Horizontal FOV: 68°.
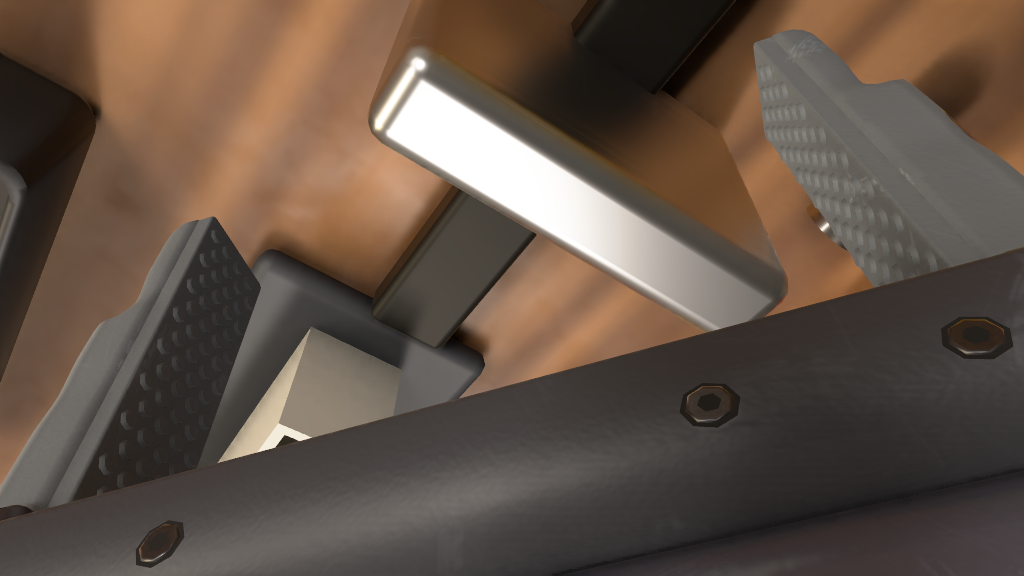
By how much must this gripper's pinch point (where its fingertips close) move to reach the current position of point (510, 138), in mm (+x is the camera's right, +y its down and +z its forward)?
(5, -9, 6)

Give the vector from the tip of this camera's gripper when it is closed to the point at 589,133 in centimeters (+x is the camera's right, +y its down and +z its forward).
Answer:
(2.3, -1.2, 1.8)

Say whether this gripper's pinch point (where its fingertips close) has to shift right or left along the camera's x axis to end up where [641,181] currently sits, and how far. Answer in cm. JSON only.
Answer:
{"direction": "right", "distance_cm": 3.5}

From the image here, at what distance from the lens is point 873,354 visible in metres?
0.06

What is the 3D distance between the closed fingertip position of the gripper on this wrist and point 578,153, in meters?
0.02

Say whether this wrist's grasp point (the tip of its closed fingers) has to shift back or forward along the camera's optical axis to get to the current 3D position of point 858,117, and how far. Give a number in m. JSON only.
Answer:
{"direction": "back", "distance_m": 0.046}

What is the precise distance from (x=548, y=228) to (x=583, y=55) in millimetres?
66

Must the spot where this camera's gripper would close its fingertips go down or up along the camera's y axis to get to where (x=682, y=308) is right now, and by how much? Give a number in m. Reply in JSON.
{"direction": "down", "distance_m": 0.028}

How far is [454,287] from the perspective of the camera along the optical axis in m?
0.28

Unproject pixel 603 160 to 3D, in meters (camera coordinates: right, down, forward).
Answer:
(0.020, -0.028, 0.167)

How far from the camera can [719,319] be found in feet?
0.62

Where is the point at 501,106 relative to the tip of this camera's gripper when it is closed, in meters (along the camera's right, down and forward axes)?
(0.003, -0.015, 0.003)

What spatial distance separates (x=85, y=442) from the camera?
4.26 inches

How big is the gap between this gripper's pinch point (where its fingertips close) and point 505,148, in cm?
1.1

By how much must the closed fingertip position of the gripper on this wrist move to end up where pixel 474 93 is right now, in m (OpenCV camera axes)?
(-0.002, -0.017, 0.001)

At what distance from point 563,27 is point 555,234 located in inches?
3.11

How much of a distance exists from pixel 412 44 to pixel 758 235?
10.0cm

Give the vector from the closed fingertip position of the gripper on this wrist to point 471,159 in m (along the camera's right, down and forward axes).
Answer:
(-0.003, -0.005, 0.009)

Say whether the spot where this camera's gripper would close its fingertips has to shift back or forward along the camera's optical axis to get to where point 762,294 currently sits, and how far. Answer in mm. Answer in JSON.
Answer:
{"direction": "forward", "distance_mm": 30}

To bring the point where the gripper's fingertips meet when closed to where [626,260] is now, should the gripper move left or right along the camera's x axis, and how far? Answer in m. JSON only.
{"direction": "right", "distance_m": 0.032}
